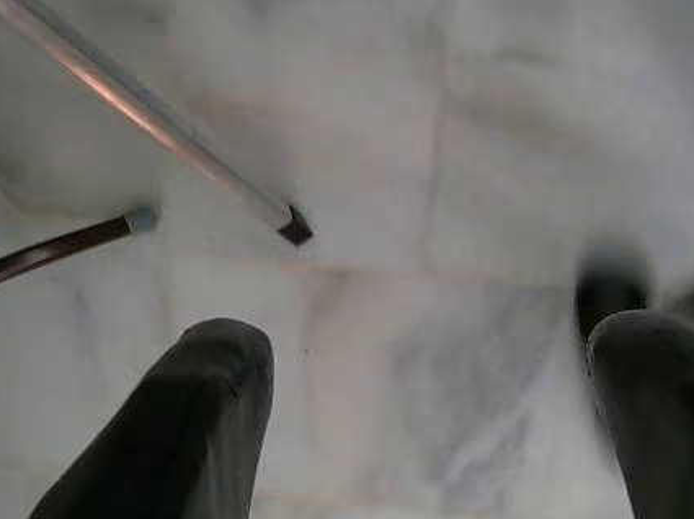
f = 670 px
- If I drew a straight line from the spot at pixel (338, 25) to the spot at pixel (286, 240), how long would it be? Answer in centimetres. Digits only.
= 20.9
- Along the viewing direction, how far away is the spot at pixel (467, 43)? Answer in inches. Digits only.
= 24.1
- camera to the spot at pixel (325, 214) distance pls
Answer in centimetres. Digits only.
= 66.1
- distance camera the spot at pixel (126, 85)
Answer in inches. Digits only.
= 18.7
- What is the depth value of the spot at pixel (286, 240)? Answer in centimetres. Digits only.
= 67.5
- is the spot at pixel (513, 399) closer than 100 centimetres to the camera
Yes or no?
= Yes
